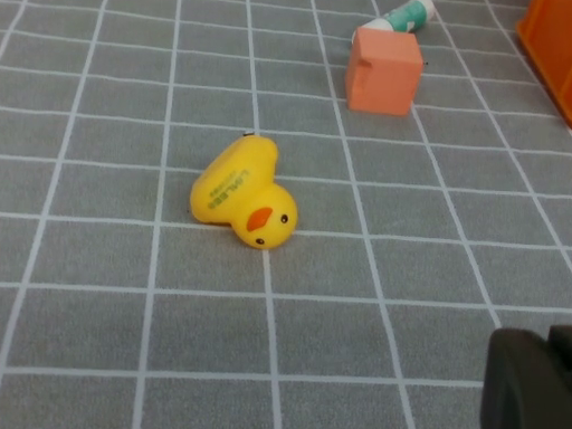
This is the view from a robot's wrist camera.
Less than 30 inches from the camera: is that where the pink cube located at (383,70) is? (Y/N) Y.
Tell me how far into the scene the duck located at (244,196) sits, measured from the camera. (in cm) Approx. 29.5 centimeters.
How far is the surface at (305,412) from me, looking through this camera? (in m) Approx. 0.248 meters.
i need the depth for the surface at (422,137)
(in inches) Approx. 15.5 inches.
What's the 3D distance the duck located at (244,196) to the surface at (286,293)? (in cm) Approx. 4.7 centimeters.
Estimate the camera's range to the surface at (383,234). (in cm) Approx. 32.6 centimeters.
